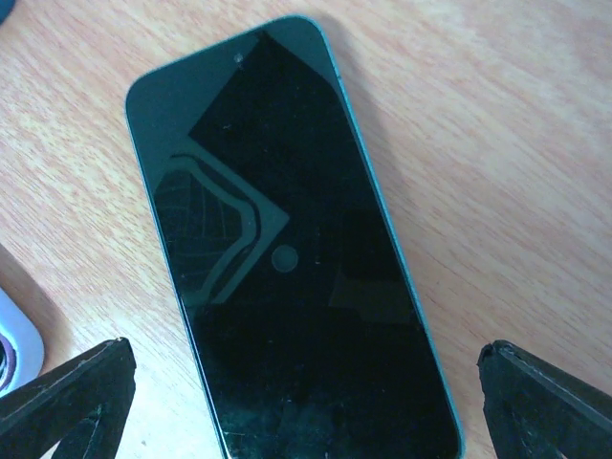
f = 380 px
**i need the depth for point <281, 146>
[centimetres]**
11.8 centimetres.

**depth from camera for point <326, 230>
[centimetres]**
11.4 centimetres.

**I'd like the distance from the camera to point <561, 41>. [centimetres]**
11.6 centimetres.

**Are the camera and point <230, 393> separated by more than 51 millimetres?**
Yes.

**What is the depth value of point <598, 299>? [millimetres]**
110 millimetres.

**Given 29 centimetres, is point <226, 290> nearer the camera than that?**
Yes.

